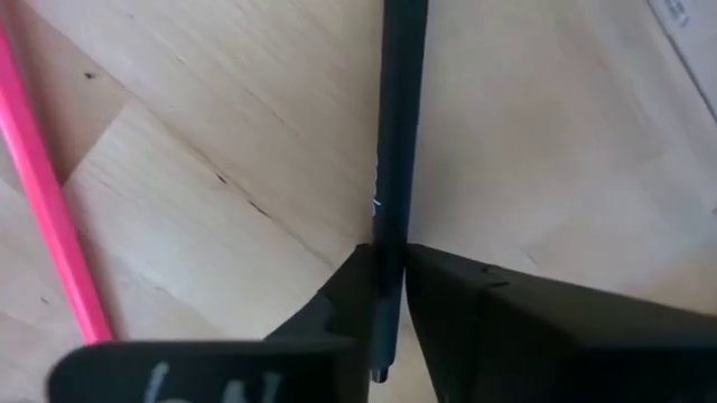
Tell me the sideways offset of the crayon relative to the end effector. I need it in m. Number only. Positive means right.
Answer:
-0.097
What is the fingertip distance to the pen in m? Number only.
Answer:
0.039
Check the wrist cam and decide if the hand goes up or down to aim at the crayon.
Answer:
up
